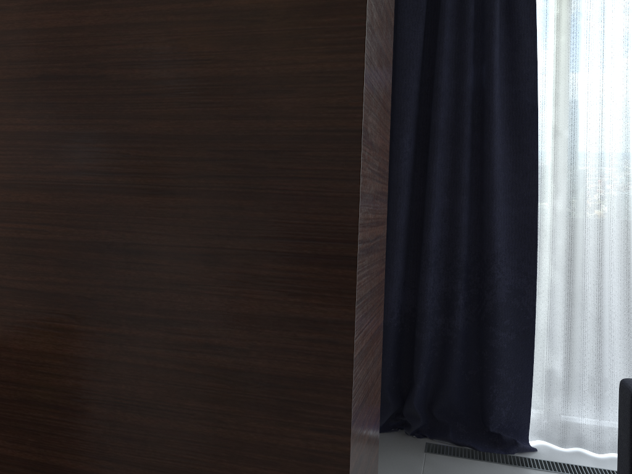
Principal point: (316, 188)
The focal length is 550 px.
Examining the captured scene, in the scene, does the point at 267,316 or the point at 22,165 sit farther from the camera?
the point at 22,165

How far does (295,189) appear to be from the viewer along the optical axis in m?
1.23

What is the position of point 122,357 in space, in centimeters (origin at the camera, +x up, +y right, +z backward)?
(-41, -47, -133)

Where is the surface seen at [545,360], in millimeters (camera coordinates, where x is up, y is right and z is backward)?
(-851, 1135, -2692)

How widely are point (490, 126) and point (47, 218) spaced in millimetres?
2031

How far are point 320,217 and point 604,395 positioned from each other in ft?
6.94

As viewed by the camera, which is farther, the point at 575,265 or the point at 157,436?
the point at 575,265

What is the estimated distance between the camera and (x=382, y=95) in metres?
1.48

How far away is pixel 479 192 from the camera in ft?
9.00

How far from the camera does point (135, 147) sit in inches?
52.9

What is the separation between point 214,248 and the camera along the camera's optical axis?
1.28 m

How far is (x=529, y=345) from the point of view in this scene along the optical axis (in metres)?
2.63

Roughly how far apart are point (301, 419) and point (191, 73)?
84 centimetres

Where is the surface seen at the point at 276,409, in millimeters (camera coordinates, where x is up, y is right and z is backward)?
(-495, -88, -1220)

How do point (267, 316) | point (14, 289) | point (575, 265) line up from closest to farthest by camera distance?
point (267, 316)
point (14, 289)
point (575, 265)

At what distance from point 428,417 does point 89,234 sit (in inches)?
81.4

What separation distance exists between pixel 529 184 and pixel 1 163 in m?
2.22

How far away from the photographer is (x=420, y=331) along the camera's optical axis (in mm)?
2689

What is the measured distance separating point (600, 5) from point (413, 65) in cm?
93

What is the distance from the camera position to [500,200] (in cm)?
266

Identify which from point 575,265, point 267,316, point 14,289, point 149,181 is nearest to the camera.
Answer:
point 267,316

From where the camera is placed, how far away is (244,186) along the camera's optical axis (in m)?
1.26
